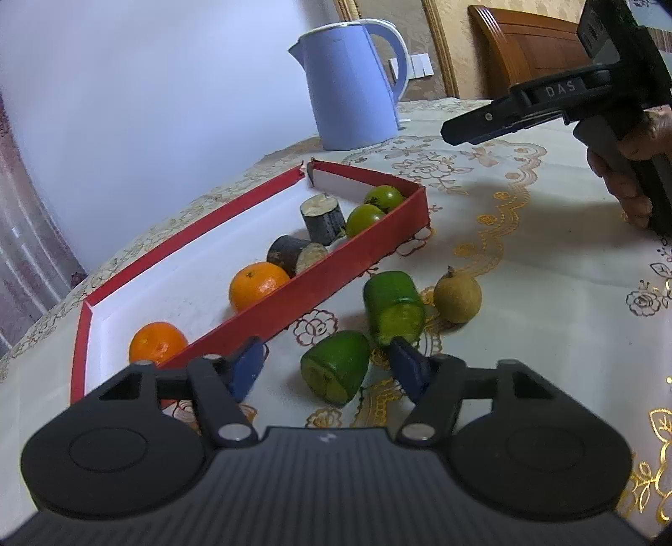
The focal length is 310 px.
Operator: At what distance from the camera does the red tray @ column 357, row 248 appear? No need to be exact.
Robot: 215 mm
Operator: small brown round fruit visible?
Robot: Yes
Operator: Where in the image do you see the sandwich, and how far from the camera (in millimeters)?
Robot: I can't see the sandwich here.
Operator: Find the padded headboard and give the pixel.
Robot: This image doesn't seem to have a padded headboard in it.
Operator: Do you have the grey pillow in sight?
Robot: No
